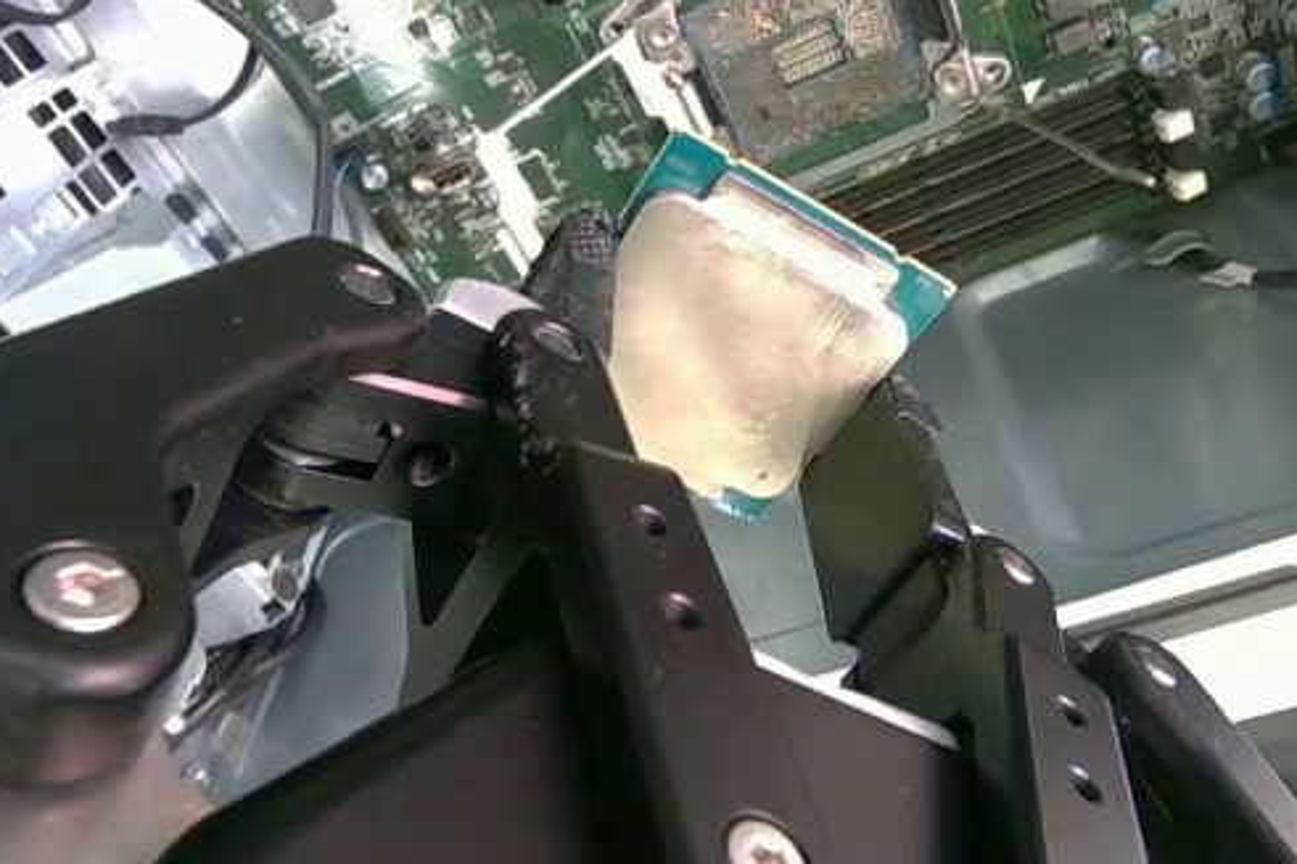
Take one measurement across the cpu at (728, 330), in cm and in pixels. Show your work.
Physical size ≈ 3.9 cm
Endpoints: (614, 260), (855, 407)
Apparent size = sqrt((855 - 614)^2 + (407 - 260)^2) = 282 px
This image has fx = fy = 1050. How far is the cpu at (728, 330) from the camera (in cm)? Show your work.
Distance from the camera = focal length * physical size / apparent size = 1050 * 3.9 / 282 = 14.5 cm
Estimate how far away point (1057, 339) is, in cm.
30.6
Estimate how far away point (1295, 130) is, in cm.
30.7
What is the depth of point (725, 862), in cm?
6.0
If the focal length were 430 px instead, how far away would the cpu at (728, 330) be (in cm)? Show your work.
Distance from the camera = focal length * physical size / apparent size = 430 * 3.9 / 282 = 5.9 cm
